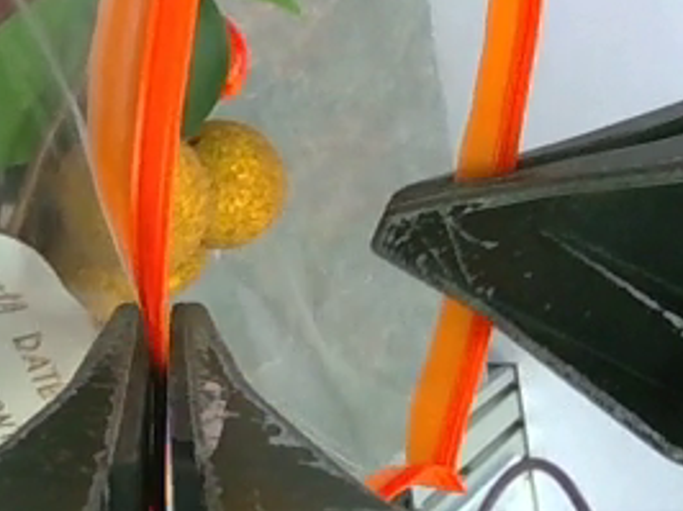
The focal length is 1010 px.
Input: does the spot at pixel (x=383, y=414) sit closer to the lens than the spot at pixel (x=671, y=216) does
Reply YES or NO.
Output: NO.
Input: Which one is farther, camera-wise: the spot at pixel (x=399, y=55) or the spot at pixel (x=276, y=116)?
Output: spot at pixel (x=399, y=55)
Input: closest to cam between the spot at pixel (x=555, y=360) and the spot at pixel (x=70, y=478)?
Output: spot at pixel (x=70, y=478)
Input: What's the range from the camera to the spot at pixel (x=93, y=463) (cm)? Number only.
Output: 8.8
